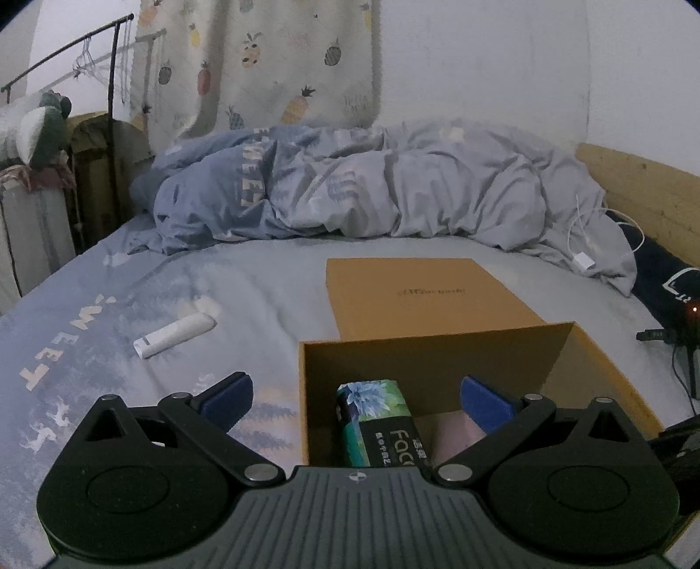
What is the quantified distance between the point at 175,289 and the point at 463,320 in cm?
48.9

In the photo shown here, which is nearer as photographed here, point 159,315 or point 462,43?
point 159,315

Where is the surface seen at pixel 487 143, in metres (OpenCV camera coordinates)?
(0.396, -0.496, 0.896)

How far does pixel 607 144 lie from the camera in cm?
99.6

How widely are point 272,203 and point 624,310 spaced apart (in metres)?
0.90

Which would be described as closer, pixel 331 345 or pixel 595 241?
pixel 331 345

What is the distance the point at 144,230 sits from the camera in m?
0.80

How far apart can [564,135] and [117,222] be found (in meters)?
2.01

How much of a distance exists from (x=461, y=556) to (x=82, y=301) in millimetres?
708

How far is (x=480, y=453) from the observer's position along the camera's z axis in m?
0.07

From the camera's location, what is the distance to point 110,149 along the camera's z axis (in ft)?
3.20

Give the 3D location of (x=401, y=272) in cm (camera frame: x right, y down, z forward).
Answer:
(6.5, -4.6, 52.9)

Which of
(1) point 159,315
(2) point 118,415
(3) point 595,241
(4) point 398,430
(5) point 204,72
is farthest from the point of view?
(5) point 204,72

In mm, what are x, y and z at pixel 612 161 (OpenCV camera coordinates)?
(1017, -565, 942)

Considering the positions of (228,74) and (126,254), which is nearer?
(126,254)

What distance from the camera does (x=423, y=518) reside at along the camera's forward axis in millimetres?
47

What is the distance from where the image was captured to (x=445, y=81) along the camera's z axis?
3.467 feet

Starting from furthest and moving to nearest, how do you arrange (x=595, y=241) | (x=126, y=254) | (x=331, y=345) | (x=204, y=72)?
(x=204, y=72)
(x=595, y=241)
(x=126, y=254)
(x=331, y=345)

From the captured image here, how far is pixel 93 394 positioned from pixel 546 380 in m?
0.56

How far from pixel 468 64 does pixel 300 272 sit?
3.709ft

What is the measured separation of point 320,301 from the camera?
52.0 centimetres

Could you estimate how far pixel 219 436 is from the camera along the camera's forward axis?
0.07 meters

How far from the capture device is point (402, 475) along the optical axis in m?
0.06
